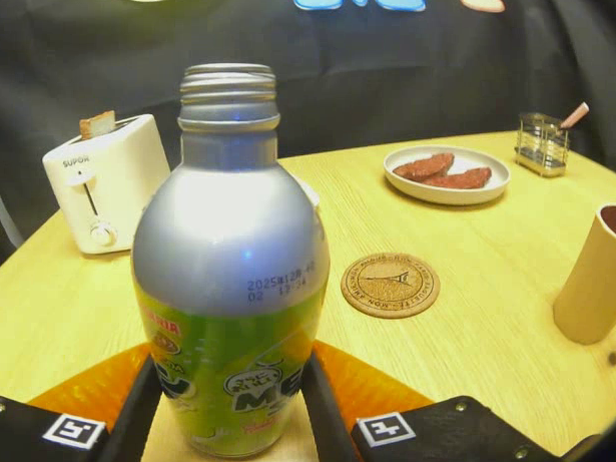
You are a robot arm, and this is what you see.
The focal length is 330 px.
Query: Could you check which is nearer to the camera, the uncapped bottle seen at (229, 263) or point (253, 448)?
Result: Should be the uncapped bottle seen at (229, 263).
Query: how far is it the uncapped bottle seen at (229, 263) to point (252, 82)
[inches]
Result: About 2.1 inches.
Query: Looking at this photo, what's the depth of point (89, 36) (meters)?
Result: Close to 0.429 meters.
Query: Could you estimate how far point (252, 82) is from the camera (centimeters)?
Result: It's 7.6 centimeters away.
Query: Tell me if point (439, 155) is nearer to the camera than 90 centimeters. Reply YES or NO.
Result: YES
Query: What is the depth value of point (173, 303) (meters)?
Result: The depth is 0.080 meters.
